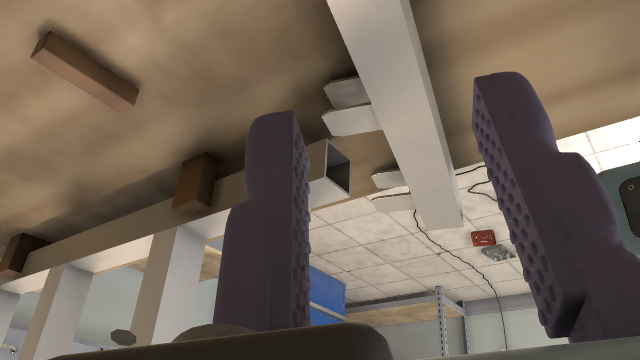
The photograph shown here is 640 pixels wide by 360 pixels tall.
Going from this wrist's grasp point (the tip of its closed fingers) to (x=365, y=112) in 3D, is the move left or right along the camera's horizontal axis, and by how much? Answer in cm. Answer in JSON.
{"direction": "right", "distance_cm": 2.6}

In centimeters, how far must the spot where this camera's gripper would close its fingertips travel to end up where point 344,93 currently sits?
13.5

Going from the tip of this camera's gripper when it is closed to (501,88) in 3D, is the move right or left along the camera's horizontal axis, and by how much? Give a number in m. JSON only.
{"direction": "right", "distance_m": 0.043}

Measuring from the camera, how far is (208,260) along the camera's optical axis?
2244 millimetres

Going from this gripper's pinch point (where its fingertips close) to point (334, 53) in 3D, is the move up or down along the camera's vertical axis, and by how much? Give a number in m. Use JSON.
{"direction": "up", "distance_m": 0.049}

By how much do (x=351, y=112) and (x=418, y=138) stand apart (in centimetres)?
3.8

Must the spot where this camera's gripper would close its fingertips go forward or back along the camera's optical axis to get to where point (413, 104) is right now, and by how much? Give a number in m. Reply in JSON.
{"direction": "forward", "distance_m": 0.102}

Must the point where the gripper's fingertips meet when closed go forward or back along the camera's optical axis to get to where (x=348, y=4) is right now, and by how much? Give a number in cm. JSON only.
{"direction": "forward", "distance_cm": 5.7}

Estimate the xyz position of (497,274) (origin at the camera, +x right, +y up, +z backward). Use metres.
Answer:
(1.065, -0.567, -2.876)

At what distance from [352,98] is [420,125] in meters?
0.040

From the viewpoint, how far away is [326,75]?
243 millimetres

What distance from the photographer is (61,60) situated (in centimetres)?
22.7

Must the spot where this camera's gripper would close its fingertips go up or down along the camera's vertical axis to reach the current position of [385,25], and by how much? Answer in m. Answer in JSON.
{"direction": "up", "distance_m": 0.047}

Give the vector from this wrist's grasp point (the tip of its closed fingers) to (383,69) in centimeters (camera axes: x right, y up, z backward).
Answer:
(3.1, 3.5, -8.4)

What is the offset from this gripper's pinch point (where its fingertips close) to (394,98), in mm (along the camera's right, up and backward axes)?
(38, 25, -100)

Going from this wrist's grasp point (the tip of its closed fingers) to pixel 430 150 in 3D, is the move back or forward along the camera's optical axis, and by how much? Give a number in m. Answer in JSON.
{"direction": "forward", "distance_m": 0.133}

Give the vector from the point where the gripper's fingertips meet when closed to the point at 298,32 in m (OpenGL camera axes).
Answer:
(-0.006, 0.056, -0.102)

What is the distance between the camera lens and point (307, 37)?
0.222m

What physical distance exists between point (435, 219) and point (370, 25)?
171 millimetres

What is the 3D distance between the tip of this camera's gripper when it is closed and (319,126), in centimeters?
16.3
